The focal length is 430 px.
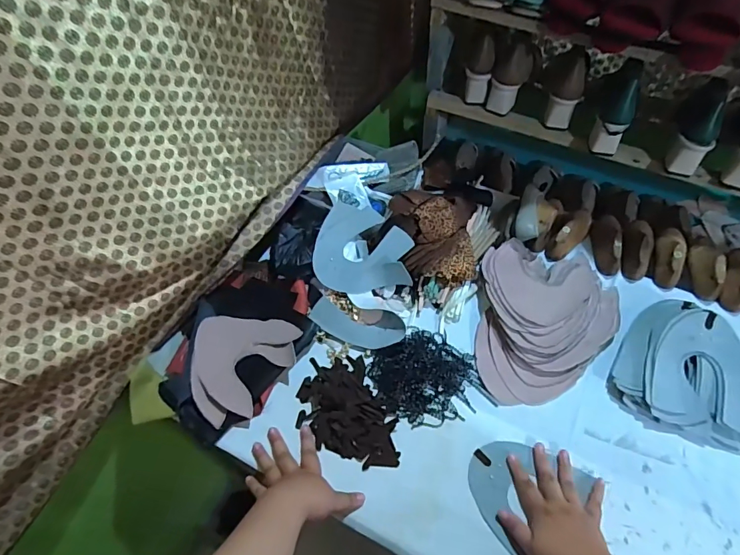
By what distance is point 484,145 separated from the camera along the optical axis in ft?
3.903

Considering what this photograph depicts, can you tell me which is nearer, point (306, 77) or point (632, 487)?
point (632, 487)

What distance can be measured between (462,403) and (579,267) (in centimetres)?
33.5

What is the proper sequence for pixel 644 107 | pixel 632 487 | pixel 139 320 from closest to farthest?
pixel 632 487 → pixel 139 320 → pixel 644 107

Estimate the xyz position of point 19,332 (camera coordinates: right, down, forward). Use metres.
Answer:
(-0.439, 0.069, 0.545)

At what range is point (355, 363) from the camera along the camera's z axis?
0.725m

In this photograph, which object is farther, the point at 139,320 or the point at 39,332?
the point at 139,320

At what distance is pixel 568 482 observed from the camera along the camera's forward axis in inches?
23.62

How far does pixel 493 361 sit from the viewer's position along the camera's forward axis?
71.4cm

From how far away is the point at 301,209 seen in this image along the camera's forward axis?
0.928 m

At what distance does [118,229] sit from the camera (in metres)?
0.622

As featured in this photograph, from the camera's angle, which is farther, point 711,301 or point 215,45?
point 711,301

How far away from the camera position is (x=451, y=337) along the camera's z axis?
0.743 m

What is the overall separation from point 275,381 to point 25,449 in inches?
14.03

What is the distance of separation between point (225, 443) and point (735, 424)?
2.436 feet

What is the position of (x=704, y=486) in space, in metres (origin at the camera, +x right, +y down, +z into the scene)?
(0.462, 0.288, 0.598)

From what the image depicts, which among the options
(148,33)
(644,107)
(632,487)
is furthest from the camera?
(644,107)

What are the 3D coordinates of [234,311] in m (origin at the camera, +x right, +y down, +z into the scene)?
(-0.239, 0.061, 0.769)

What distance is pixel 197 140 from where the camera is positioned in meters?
0.683

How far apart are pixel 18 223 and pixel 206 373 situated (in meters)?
0.317

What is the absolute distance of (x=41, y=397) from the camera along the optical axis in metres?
0.630

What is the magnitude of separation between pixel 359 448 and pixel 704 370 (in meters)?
0.527

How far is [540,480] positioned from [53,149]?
74.4cm
